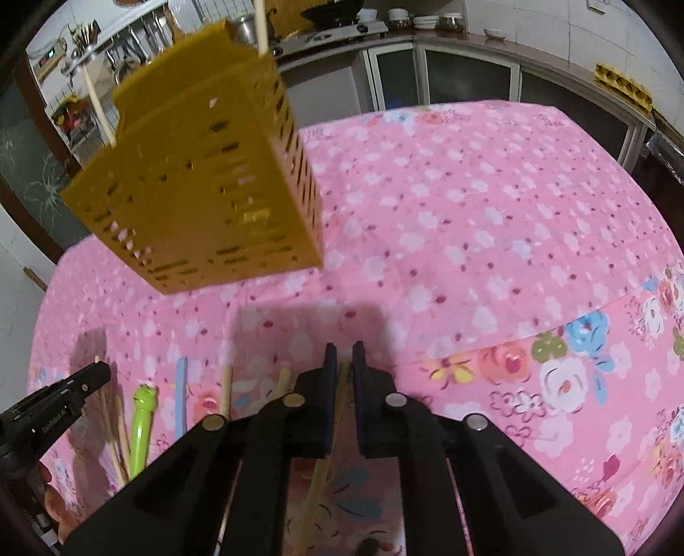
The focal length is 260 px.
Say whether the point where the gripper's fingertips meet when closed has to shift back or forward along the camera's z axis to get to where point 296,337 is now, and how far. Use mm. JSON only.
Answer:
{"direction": "forward", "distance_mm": 20}

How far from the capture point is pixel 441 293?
144 millimetres

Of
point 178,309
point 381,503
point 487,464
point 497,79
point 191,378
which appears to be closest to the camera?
point 487,464

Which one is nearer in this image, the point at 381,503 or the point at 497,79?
the point at 381,503

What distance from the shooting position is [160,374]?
0.500ft

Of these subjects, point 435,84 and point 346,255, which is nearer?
point 346,255

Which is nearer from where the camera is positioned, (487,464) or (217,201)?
(487,464)

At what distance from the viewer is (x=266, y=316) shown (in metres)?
0.161

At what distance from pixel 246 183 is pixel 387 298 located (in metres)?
0.099

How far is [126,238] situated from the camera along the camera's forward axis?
0.132 m

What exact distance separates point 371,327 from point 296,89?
41.97 inches

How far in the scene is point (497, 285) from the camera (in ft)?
0.454

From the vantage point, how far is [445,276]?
14.9 cm

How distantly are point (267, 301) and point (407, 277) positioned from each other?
0.089m

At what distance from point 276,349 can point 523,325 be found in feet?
0.472

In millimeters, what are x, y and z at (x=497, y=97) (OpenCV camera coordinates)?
(647, -765, 755)

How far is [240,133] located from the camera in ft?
0.305

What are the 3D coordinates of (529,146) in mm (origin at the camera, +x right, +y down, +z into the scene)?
(202, -146, 204)

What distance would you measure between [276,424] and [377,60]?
1.288m

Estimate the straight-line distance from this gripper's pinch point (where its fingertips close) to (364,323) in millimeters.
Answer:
23

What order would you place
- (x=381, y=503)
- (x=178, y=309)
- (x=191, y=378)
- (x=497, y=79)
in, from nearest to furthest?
(x=381, y=503)
(x=191, y=378)
(x=178, y=309)
(x=497, y=79)

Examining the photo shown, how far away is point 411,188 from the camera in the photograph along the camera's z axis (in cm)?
19.4

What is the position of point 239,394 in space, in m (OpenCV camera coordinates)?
(-0.061, 0.067, 0.137)

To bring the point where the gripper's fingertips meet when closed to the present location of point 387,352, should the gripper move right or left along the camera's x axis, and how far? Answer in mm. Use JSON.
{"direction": "right", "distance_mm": 23}

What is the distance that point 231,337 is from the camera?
158mm

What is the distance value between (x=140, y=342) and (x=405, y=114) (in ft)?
1.204

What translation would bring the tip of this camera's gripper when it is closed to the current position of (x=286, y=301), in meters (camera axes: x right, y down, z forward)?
(-0.037, -0.023, 0.035)
